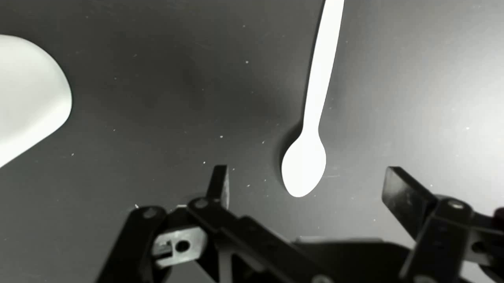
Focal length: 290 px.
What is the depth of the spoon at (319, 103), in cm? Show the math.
Physical size ≈ 12.3 cm
Opposite edges: (295, 196), (339, 30)
Size in pixels = √((339 - 295)² + (196 - 30)²) = 172 px
Distance = focal length · physical size / size in pixels = 290 · 12.3 / 172 = 20.7 cm
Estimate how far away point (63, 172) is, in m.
0.23
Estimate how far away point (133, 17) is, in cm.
18.1
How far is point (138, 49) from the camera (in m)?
0.19
